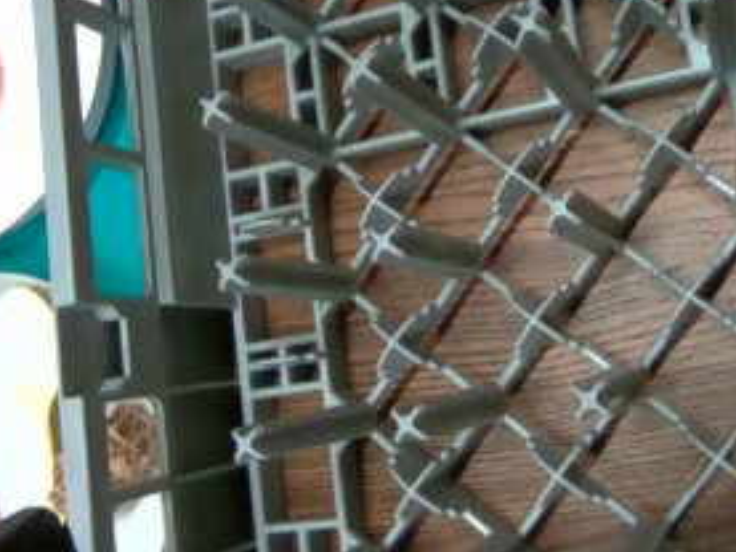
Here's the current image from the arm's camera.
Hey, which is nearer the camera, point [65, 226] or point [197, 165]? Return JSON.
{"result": "point [65, 226]"}
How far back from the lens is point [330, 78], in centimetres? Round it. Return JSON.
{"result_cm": 35}
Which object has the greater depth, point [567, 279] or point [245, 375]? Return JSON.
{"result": "point [245, 375]"}
